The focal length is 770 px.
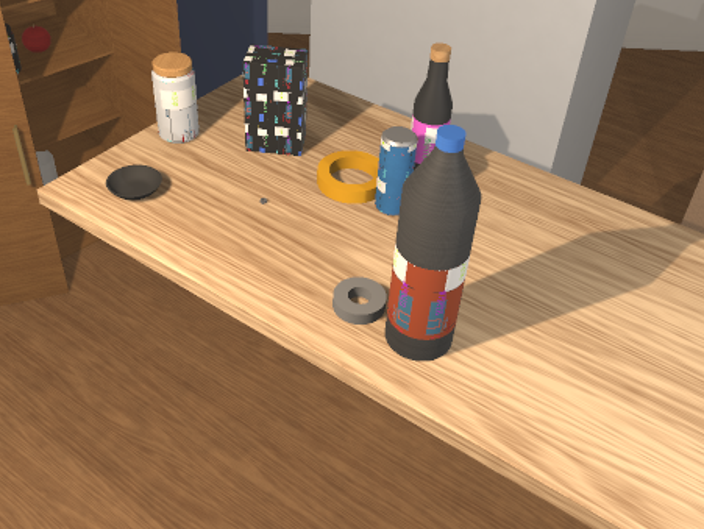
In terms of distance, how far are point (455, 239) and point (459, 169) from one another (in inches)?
3.17

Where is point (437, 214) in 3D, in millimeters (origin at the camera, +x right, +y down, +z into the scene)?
(91, -54, 816)

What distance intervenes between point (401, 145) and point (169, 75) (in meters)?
0.400

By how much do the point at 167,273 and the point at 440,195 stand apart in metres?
0.458

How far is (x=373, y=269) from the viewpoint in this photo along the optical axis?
1093 millimetres

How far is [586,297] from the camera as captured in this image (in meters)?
1.076

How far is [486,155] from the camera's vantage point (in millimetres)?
1323

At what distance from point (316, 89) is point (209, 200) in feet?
1.277

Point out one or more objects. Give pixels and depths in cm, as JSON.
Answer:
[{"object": "box", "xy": [275, 99], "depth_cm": 121.7}, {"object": "bottle", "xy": [433, 250], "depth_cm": 84.9}, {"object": "can", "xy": [394, 167], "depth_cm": 111.9}]

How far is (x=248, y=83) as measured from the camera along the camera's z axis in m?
1.202

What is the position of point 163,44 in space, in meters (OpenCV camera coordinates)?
(-0.463, -0.540, 1.849)

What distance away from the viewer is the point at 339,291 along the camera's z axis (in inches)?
40.53

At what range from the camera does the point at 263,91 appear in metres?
1.209

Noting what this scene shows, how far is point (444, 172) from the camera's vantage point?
2.639ft

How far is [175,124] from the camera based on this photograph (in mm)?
1262
